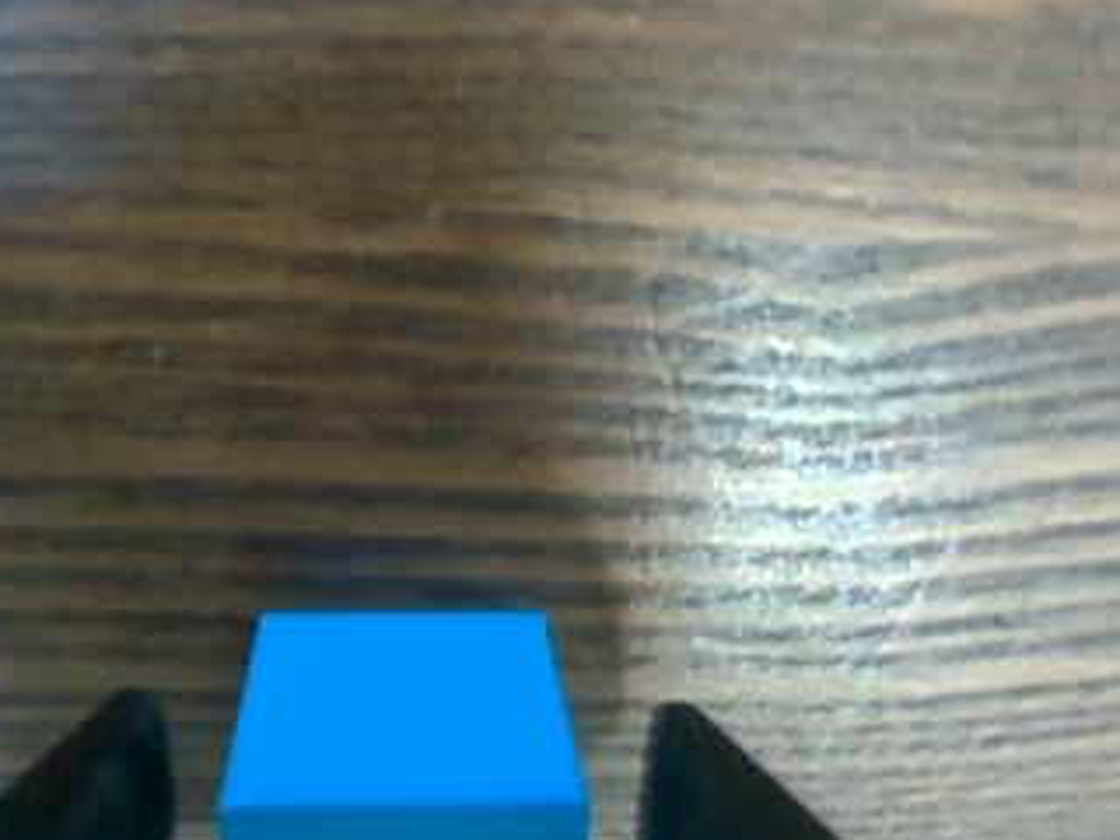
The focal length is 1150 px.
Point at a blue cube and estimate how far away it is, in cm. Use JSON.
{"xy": [400, 803], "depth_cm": 7.8}
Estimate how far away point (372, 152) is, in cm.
9.0
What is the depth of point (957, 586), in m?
0.103
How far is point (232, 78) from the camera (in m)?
0.089
